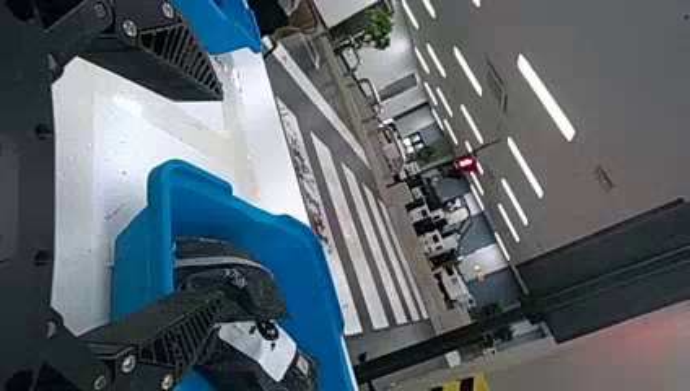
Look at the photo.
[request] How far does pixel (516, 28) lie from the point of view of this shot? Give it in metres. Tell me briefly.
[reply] It's 4.33 m away.
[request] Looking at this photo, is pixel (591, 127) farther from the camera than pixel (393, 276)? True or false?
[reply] False
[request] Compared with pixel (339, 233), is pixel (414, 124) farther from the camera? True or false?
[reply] True
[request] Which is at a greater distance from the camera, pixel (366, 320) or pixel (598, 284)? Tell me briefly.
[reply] I'd go with pixel (366, 320).
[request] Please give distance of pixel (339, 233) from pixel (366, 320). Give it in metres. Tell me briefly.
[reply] Around 0.84 m.
